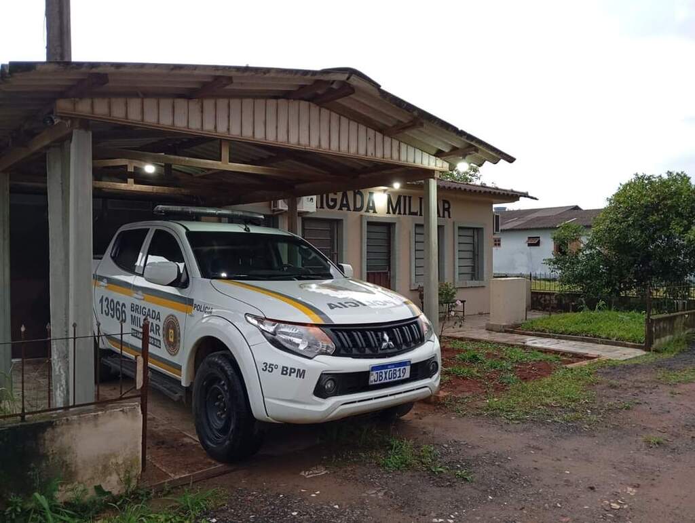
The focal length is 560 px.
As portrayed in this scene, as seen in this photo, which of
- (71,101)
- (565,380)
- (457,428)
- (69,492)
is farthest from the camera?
(565,380)

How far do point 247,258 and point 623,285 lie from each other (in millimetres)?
10544

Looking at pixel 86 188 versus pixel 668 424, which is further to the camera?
pixel 668 424

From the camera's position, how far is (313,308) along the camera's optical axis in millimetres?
4145

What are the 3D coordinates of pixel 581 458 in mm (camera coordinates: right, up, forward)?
(1891, -1598, 4492)

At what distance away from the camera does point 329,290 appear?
4.73 meters

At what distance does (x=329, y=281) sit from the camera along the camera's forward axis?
5.21 m

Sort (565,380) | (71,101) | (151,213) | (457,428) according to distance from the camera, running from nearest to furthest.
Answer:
(71,101)
(457,428)
(565,380)
(151,213)

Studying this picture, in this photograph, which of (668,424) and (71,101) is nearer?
(71,101)

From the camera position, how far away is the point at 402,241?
12.7 meters

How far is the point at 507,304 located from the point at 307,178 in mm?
5797

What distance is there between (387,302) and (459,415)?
174 cm

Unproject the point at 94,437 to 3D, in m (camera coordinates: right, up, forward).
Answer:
(-1.64, -1.14, 3.59)

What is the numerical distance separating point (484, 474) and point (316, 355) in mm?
1575

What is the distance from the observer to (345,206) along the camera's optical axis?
1140 centimetres

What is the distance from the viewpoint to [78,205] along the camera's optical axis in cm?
423

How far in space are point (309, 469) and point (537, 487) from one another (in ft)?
5.44

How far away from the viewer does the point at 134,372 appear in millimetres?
5406

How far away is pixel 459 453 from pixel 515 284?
742 centimetres

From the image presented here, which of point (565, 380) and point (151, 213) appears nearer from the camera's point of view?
point (565, 380)

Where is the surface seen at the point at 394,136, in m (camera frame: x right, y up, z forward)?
(0.53, 1.41, 6.23)

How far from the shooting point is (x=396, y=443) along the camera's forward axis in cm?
462

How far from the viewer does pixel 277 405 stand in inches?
151
